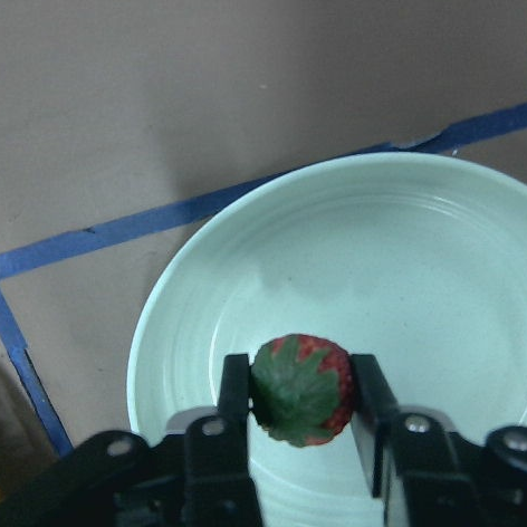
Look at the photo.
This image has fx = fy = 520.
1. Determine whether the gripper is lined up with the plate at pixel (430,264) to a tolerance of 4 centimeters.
No
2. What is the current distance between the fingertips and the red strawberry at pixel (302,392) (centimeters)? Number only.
2.1
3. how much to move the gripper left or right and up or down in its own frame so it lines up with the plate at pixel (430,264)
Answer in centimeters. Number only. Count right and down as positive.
5.4, -2.5
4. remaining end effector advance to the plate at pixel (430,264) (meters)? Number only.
0.057
